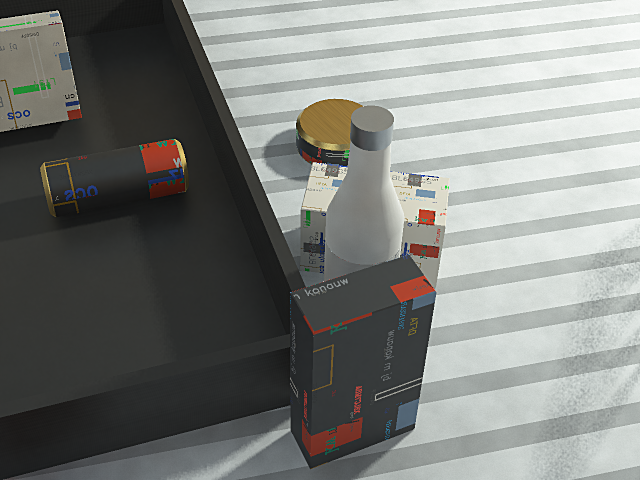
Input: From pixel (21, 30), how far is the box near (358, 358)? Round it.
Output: 0.52 meters
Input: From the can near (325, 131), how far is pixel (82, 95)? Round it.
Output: 0.29 meters
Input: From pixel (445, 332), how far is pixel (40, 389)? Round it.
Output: 0.34 meters
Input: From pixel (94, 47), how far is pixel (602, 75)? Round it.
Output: 0.60 meters
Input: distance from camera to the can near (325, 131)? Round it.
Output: 0.96 meters
